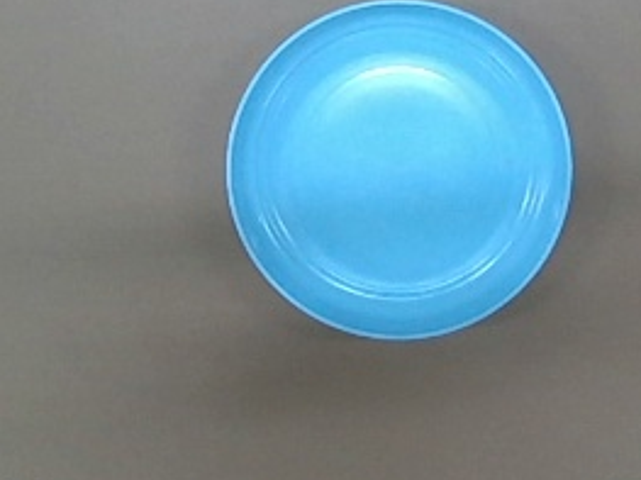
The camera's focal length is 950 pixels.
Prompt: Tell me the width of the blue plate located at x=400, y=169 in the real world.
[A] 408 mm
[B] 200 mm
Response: [B] 200 mm

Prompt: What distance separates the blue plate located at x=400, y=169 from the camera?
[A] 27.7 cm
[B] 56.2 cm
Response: [B] 56.2 cm

